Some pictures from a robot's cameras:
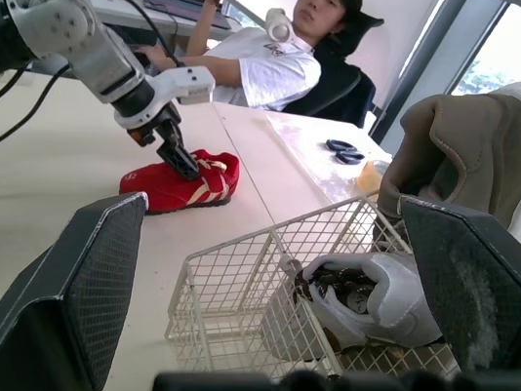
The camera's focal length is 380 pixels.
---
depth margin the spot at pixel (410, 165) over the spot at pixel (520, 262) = 20.7 centimetres
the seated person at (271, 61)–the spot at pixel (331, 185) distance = 49.1 centimetres
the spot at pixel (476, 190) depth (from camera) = 24.9 centimetres
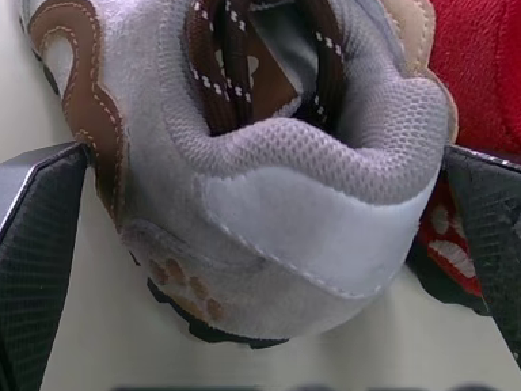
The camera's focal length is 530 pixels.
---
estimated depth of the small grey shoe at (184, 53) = 8.1 centimetres
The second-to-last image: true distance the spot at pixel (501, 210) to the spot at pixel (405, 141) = 8.1 centimetres
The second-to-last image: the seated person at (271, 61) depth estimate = 101.4 centimetres
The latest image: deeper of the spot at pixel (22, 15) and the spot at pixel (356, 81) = the spot at pixel (22, 15)
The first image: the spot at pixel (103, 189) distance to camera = 48.2 centimetres
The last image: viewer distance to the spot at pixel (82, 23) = 9.9 centimetres
